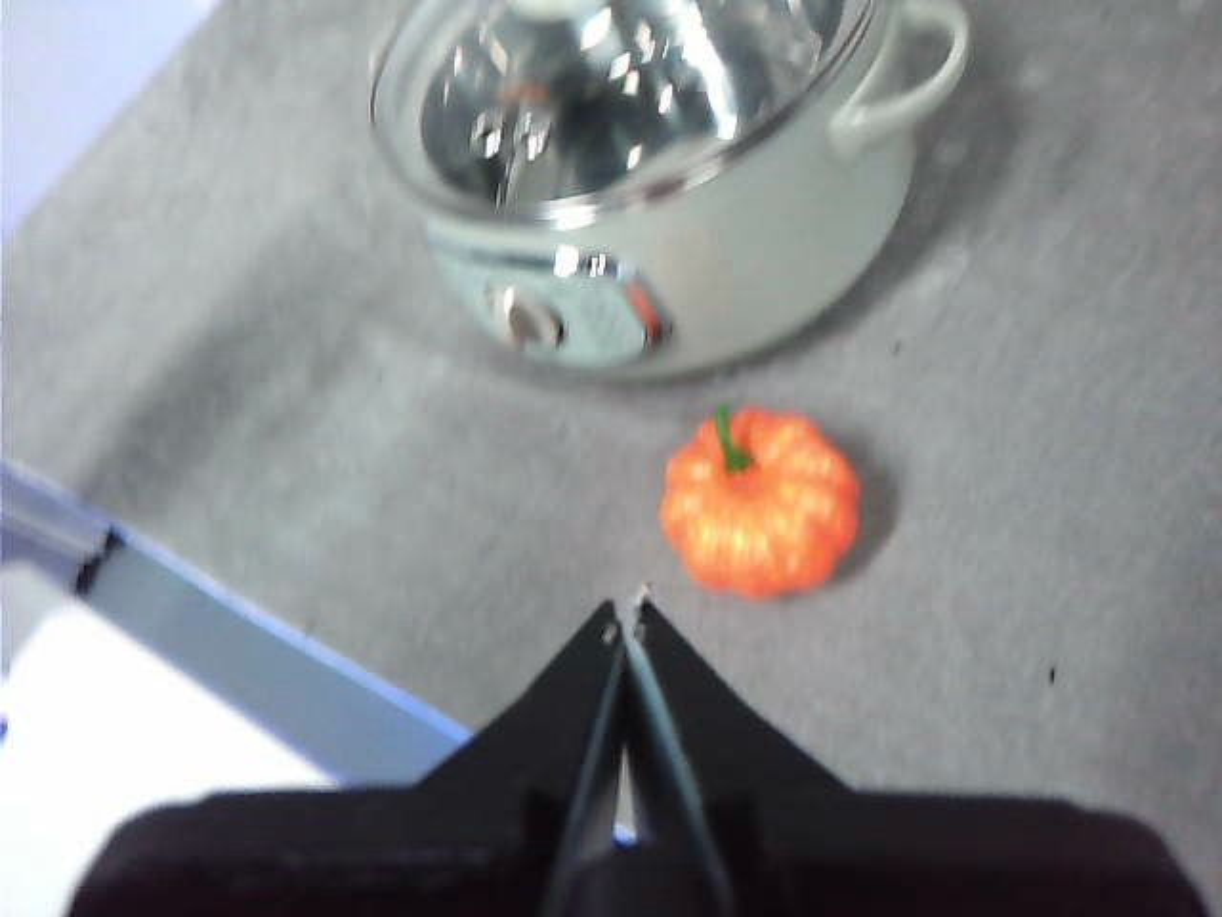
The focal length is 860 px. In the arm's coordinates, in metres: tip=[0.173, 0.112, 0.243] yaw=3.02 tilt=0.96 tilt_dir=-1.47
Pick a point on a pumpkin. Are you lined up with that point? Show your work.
Pumpkin: at (760, 505)
Going straight down, the gripper lands at: (803, 843)
Error right in the image ≈ 0.001 m
Error up in the image ≈ 0.115 m
Image right, in the arm's axes = (cos(yaw), sin(yaw)) = (cos(3.02), sin(3.02)) = (-0.993, 0.121)
Image up, in the arm's axes = (-sin(yaw), cos(yaw)) = (-0.121, -0.993)
Move = error right × image right + error up × image up = 0.001 × (-0.993, 0.121) + 0.115 × (-0.121, -0.993) = (-0.015, -0.114) m
Target = tip + move = (0.173, 0.112) + (-0.015, -0.114) = (0.158, -0.002) m
Distance to move = √((-0.015)² + (-0.114)²) = 0.115 m
Lined up (within 0.02 m)? 0.115 ≥ 0.02, so no
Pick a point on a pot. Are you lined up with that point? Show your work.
Pot: at (688, 211)
Going straight down, the gripper lands at: (803, 843)
Error right in the image ≈ -0.008 m
Error up in the image ≈ 0.207 m
Image right, in the arm's axes = (cos(yaw), sin(yaw)) = (cos(3.02), sin(3.02)) = (-0.993, 0.121)
Image up, in the arm's axes = (-sin(yaw), cos(yaw)) = (-0.121, -0.993)
Move = error right × image right + error up × image up = -0.008 × (-0.993, 0.121) + 0.207 × (-0.121, -0.993) = (-0.017, -0.207) m
Target = tip + move = (0.173, 0.112) + (-0.017, -0.207) = (0.156, -0.095) m
Distance to move = √((-0.017)² + (-0.207)²) = 0.208 m
Lined up (within 0.02 m)? 0.208 ≥ 0.02, so no
